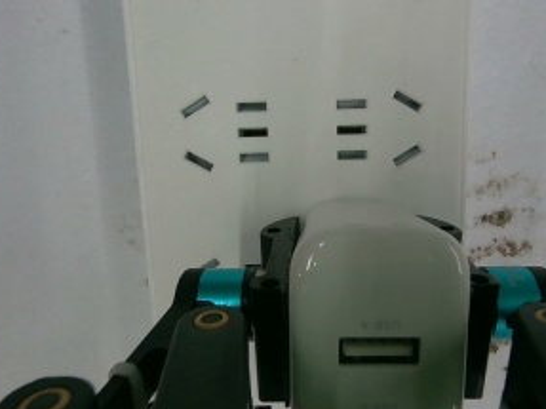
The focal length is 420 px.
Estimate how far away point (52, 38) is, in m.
0.127
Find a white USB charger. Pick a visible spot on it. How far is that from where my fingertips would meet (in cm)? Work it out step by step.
Where the fingertips would meet: at (346, 251), depth ≈ 11.2 cm
White USB charger: at (379, 333), depth ≈ 7.0 cm
Ahead = object depth - fingertip depth = 7.0 - 11.2 = -4.2 cm
Right of the fingertips ≈ 0.2 cm
Down from the fingertips ≈ 1.1 cm
Distance = √(ahead² + right² + down²) = √((-4.2)² + 0.2² + 1.1²) = 4.3 cm
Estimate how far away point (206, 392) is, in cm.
5.5
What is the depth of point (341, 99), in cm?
10.4
